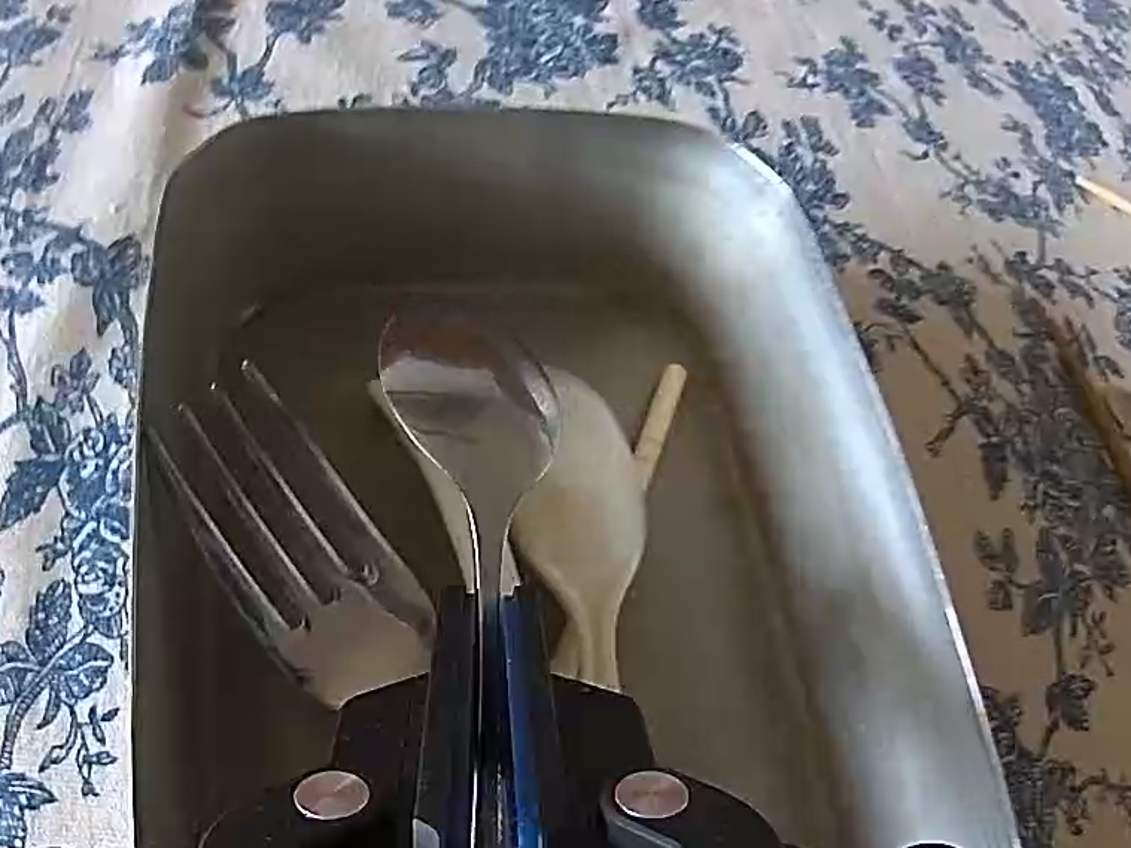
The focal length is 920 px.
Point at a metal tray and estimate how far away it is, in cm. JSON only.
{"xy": [791, 640], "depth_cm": 17.6}
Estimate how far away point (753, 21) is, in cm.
31.2
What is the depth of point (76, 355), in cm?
19.2
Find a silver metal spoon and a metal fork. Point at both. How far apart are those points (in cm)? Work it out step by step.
Silver metal spoon: at (470, 398), depth: about 14.5 cm
Metal fork: at (337, 613), depth: about 14.2 cm
Offset in the image plane: about 4.0 cm
Depth offset = 14.5 - 14.2 = 0.3 cm
Straight-line distance = sqrt(offset in the image plane^2 + depth offset^2) = sqrt(4.0^2 + 0.3^2) = 4.0 cm
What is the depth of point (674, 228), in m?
0.20
